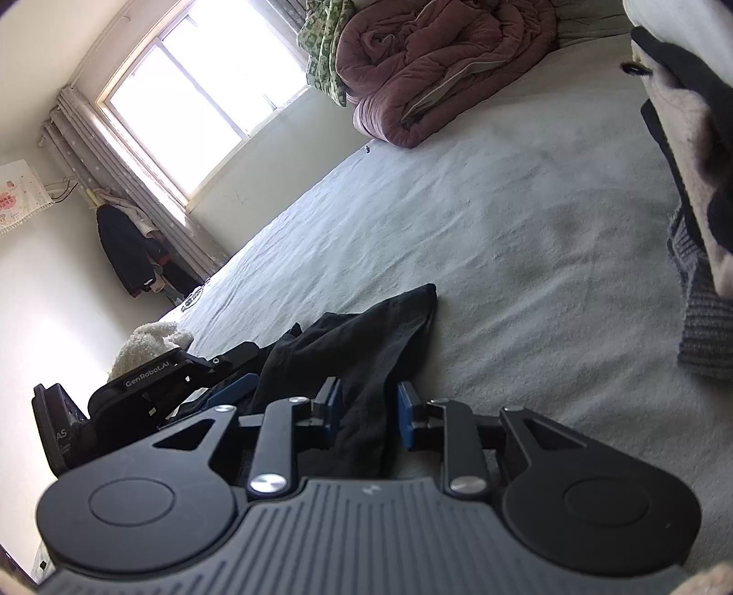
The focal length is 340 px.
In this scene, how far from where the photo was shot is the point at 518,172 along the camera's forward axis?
0.227 meters

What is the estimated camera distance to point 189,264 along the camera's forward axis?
7.526 ft

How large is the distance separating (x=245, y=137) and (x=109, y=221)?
3.918 feet

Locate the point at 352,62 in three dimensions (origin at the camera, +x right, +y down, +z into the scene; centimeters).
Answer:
(-3.2, -47.6, 54.7)

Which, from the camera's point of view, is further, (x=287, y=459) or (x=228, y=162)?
(x=228, y=162)

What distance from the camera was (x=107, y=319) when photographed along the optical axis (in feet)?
5.964

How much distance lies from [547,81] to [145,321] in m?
2.621

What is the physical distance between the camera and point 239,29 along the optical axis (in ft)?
5.595

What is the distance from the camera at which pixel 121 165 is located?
1857 mm

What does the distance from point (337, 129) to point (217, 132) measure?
36.13 inches

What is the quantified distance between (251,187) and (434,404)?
2.413 meters

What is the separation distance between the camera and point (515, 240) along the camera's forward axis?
0.176 metres

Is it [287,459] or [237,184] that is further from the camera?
[237,184]

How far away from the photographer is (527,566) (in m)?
0.035

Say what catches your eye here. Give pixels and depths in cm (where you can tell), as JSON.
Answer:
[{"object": "bed", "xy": [504, 219], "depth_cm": 19.7}, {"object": "window", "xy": [196, 91]}]

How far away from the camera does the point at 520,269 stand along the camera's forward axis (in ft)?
0.518

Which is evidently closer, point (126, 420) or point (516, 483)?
point (516, 483)

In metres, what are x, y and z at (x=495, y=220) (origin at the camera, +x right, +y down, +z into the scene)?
(0.082, -0.054, 0.203)
